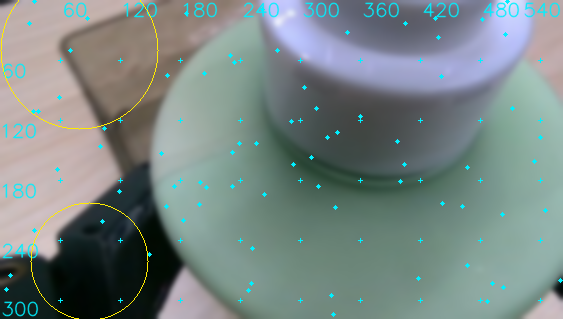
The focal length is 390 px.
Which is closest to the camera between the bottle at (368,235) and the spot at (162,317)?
The bottle at (368,235)
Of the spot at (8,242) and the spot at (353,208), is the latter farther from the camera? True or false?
False
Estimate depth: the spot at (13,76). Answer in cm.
Approx. 34.7 cm
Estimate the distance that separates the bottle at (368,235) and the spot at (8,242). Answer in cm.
Approx. 28.2 cm
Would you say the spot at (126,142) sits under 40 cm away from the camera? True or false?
True
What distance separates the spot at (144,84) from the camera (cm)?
Approx. 30.7 cm
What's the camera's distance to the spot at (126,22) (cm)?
Approx. 26.2 cm
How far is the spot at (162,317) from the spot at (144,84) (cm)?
Approx. 17.1 cm
